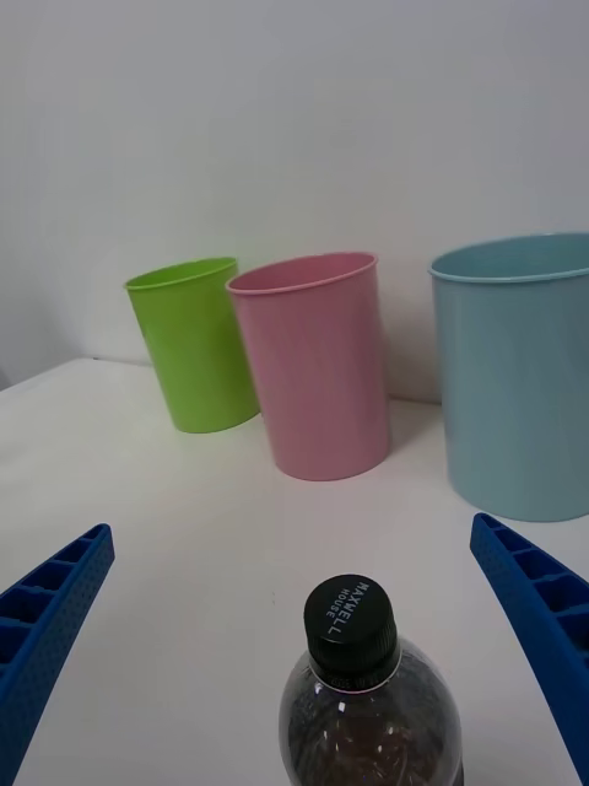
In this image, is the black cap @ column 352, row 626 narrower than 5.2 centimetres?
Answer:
yes
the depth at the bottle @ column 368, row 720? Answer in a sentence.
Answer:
It's roughly 15.9 centimetres from the lens.
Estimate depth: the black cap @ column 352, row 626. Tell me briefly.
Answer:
About 15.2 centimetres.
